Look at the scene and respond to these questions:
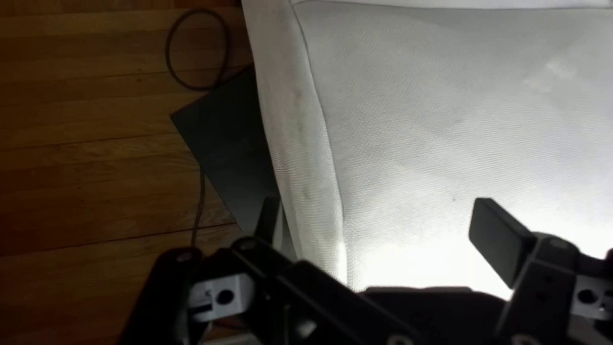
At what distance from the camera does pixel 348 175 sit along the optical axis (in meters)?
0.198

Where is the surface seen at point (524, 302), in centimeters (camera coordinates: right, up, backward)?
(5.0, -3.0, -8.2)

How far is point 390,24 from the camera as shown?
222mm

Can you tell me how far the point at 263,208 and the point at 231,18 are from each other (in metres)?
0.910

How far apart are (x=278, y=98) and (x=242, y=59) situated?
2.583 ft

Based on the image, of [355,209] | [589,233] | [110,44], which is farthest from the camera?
[110,44]

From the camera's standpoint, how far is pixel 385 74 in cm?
21.2

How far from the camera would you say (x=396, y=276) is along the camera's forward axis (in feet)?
0.681

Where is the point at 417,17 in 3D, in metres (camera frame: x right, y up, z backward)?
(0.071, 0.103, -0.232)

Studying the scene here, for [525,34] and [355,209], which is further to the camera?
[525,34]

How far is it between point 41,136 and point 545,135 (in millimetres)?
1046

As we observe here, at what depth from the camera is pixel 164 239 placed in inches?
37.48

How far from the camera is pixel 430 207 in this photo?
20.9 cm

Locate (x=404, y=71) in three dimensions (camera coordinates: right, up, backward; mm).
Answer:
(58, 62, -215)

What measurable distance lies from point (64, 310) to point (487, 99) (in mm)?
1113

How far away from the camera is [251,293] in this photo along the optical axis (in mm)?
117

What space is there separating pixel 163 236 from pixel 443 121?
90.0 centimetres

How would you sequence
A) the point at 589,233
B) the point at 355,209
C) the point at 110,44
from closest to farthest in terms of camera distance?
the point at 355,209 < the point at 589,233 < the point at 110,44

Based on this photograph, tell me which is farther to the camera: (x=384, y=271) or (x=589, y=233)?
(x=589, y=233)

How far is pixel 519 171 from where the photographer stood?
0.225m

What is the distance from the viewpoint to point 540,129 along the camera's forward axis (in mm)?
234

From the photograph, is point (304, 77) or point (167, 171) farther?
point (167, 171)

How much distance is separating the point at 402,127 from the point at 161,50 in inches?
34.26
